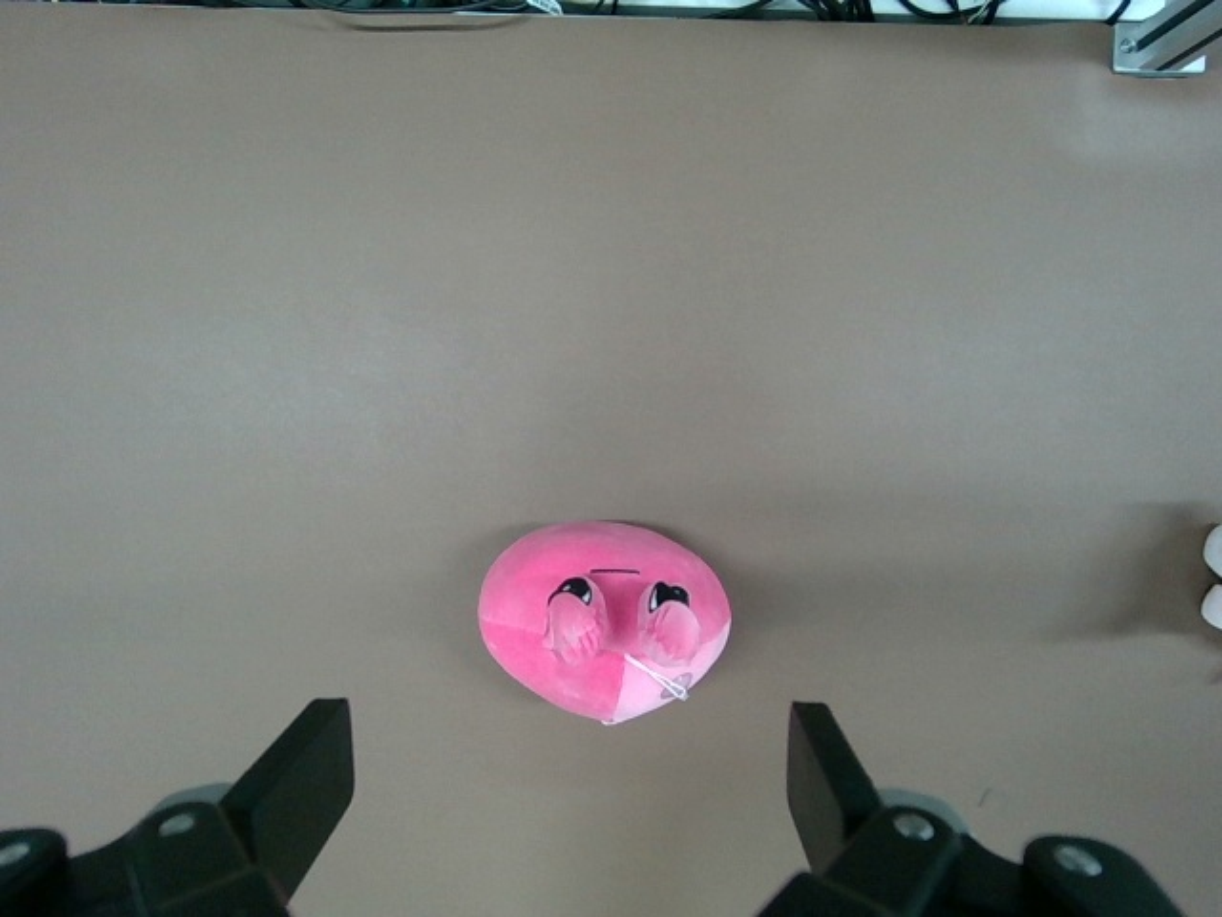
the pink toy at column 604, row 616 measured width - 17.2 cm
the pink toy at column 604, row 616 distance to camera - 47.9 cm
